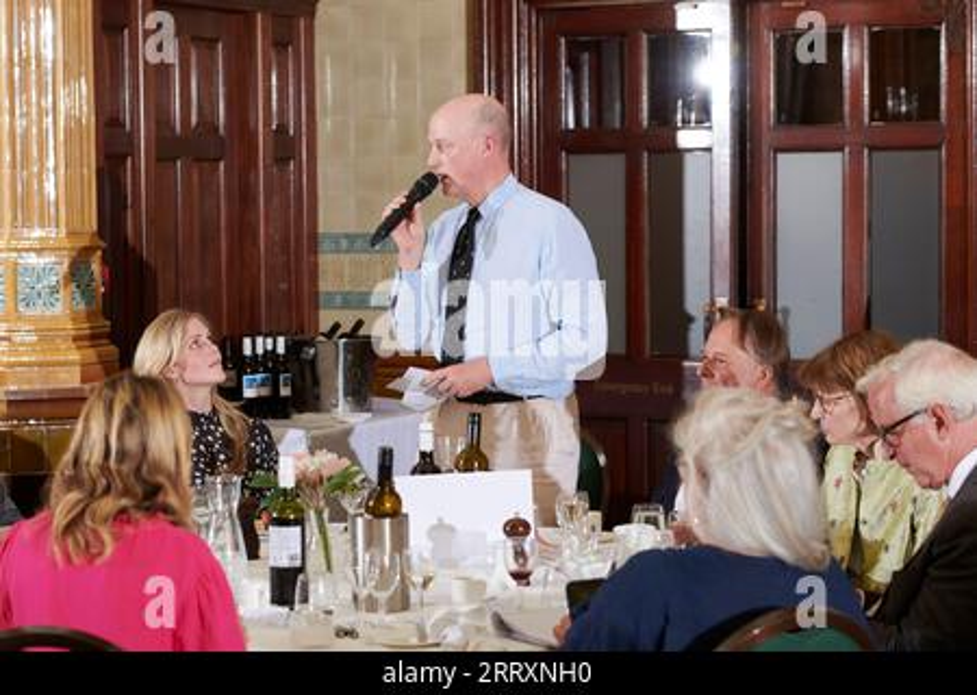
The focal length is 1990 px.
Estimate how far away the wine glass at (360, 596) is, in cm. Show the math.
Endpoints: (359, 559), (357, 636)
True size ≈ 13.6 cm
Size in pixels = √((359 - 357)² + (636 - 559)²) = 77 px
Depth = focal length × true size / size in pixels = 1990 × 13.6 / 77 = 351.5 cm
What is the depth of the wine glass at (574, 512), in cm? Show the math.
Endpoints: (578, 491), (578, 532)
True size ≈ 8.3 cm
Size in pixels = 532 - 491 = 41 px
Depth = focal length × true size / size in pixels = 1990 × 8.3 / 41 = 402.9 cm
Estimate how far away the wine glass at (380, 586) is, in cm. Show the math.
Endpoints: (385, 551), (381, 615)
True size ≈ 11.2 cm
Size in pixels = √((385 - 381)² + (615 - 551)²) = 64 px
Depth = focal length × true size / size in pixels = 1990 × 11.2 / 64 = 348.2 cm
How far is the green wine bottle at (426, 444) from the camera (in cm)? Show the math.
Endpoints: (425, 419), (426, 474)
True size ≈ 11.6 cm
Size in pixels = √((426 - 425)² + (474 - 419)²) = 55 px
Depth = focal length × true size / size in pixels = 1990 × 11.6 / 55 = 419.7 cm
